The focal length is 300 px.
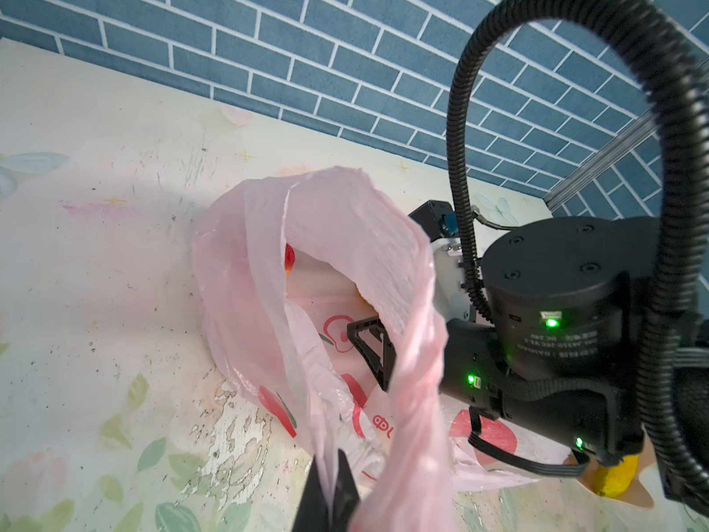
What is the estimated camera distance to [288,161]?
0.519 metres

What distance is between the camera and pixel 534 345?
124 mm

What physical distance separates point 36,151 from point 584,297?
53.4 centimetres

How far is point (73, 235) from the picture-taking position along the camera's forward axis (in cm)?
30.4

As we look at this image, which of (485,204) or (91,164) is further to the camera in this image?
(485,204)

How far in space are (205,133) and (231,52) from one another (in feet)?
0.454

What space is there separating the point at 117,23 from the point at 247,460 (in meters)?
0.595

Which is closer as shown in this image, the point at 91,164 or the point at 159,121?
the point at 91,164

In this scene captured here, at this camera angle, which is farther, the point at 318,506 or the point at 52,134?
the point at 52,134

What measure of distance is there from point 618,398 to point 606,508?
468mm

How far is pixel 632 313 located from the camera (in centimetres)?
11.0

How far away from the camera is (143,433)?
241 mm

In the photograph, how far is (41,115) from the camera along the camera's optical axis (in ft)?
1.199

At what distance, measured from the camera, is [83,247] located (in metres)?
0.301

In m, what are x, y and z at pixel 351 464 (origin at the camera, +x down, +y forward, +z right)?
(0.105, 0.162, -0.002)

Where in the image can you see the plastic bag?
(341, 216)

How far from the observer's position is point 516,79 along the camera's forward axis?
631 mm

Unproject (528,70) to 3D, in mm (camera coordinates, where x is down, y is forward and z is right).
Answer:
(-338, 621, 320)
